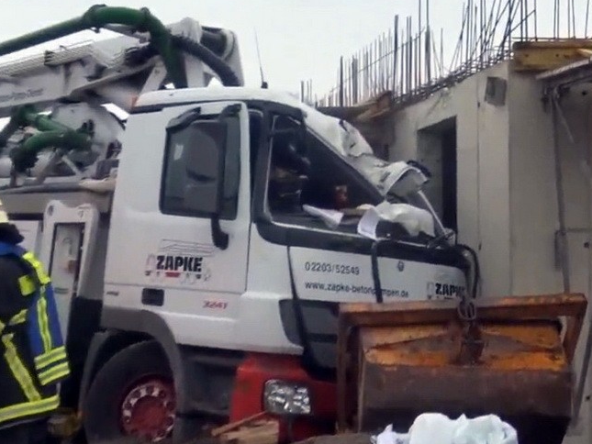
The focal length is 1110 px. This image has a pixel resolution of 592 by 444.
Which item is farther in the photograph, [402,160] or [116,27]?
[402,160]

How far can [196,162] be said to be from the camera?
645cm

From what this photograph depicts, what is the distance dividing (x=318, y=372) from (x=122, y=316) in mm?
1308

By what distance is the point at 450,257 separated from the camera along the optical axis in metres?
7.07

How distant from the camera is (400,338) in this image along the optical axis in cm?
586

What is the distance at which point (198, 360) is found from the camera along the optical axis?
6.30m

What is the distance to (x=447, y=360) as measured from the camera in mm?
5848

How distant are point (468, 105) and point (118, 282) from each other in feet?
10.5

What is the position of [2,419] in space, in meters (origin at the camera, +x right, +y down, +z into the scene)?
(-1.21, 0.82, 4.55)

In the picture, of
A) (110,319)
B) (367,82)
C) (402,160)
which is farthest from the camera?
(367,82)

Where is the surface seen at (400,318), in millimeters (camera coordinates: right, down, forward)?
(550, 510, 5898)

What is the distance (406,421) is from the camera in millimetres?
5722

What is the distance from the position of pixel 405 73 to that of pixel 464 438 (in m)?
5.81

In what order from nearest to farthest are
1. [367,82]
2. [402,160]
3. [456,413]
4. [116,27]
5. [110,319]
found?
[456,413], [110,319], [116,27], [402,160], [367,82]

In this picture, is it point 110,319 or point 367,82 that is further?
point 367,82

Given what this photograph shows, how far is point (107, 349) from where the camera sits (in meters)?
6.97

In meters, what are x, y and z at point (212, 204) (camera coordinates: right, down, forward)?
(-0.47, -0.10, 6.25)

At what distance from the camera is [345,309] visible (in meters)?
5.85

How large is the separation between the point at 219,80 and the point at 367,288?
7.29 ft

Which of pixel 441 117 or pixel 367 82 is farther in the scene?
pixel 367 82

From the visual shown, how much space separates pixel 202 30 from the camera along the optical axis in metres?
8.00

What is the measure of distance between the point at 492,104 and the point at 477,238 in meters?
0.99

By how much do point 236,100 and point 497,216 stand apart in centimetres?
242
